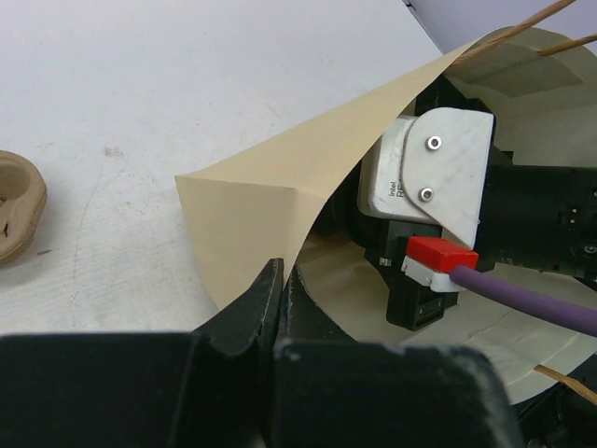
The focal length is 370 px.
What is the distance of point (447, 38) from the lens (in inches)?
29.41

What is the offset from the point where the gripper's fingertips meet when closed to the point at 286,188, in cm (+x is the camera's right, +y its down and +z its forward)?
(0.1, -3.3, 0.0)

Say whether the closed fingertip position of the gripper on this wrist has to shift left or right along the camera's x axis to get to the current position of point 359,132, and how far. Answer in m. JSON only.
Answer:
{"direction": "right", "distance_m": 0.031}

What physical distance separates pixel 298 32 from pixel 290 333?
0.62 m

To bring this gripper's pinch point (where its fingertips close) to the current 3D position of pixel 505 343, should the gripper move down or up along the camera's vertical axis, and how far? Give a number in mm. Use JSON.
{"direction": "down", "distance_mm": 54}

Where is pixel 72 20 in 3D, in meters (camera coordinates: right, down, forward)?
(-0.288, -0.267, 0.465)

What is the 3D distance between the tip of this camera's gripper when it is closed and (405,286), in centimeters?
7.8

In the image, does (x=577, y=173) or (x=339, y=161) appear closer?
(x=339, y=161)

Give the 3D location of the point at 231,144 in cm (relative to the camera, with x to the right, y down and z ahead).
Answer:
(-8.2, -10.6, 46.3)

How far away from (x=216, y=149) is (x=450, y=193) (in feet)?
1.18

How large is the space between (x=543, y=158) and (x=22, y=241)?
387 mm

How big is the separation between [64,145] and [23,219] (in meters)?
0.13

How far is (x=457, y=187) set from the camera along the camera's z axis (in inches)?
5.54

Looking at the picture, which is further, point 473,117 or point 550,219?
point 550,219

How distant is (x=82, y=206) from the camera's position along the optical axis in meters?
0.37

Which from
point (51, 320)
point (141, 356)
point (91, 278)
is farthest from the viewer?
point (91, 278)

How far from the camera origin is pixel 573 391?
0.42 meters

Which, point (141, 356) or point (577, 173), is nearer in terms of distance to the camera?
point (141, 356)

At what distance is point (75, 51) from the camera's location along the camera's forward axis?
447mm

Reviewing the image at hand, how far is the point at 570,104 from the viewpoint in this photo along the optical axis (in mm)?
201

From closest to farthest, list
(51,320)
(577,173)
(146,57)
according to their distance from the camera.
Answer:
(577,173)
(51,320)
(146,57)

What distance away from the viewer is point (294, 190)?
0.476ft

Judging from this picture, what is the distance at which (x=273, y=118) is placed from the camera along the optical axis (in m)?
0.50

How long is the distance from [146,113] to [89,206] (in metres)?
0.14

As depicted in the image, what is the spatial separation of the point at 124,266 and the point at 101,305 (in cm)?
4.2

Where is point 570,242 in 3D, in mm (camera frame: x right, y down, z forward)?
(127, 6, 167)

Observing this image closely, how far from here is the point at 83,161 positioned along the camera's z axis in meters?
0.39
